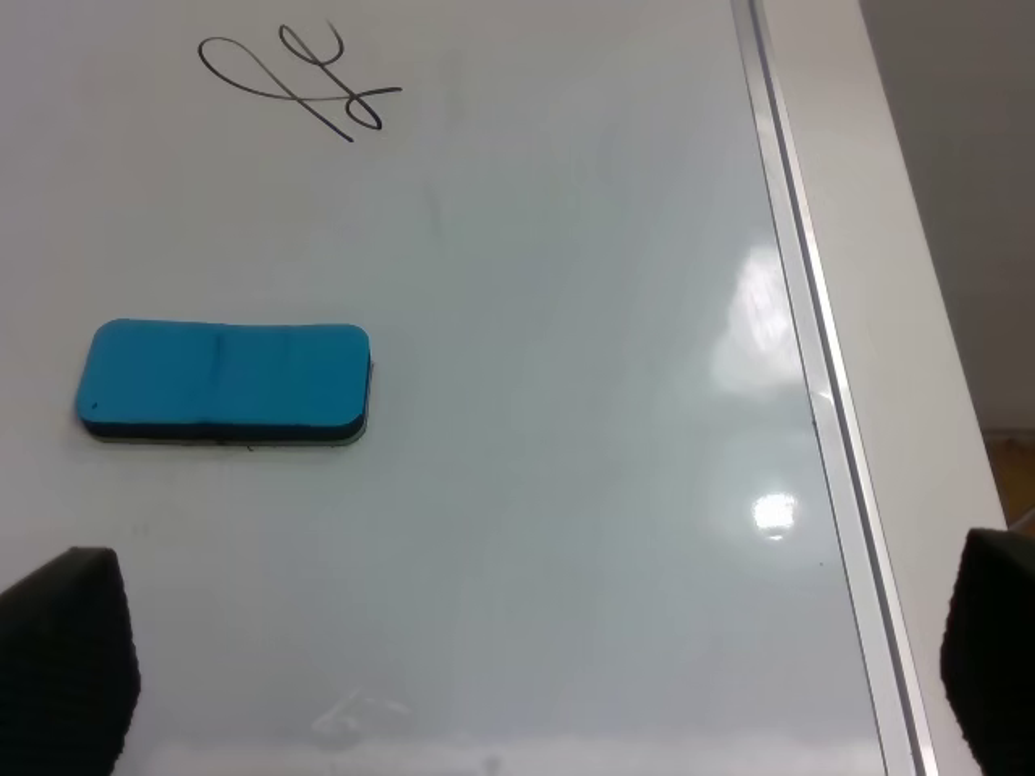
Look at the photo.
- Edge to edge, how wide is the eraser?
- 0.048 m
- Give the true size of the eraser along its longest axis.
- 0.109 m
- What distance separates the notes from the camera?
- 0.508 m
